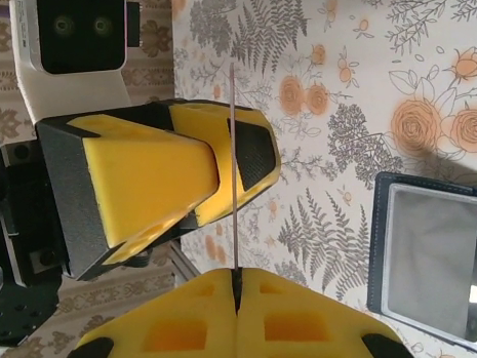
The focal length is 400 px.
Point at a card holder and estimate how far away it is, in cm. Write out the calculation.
Position in the image: (465, 254)
Edge pixels: (460, 345), (473, 187)
Size in pixels = sqrt((473 - 460)**2 + (345 - 187)**2) = 159 px
True size ~ 10.1 cm
Distance = focal length * true size / size in pixels = 400 * 10.1 / 159 = 25.4 cm
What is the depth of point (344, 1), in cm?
32.2
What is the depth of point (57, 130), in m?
0.135
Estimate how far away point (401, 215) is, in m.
0.262
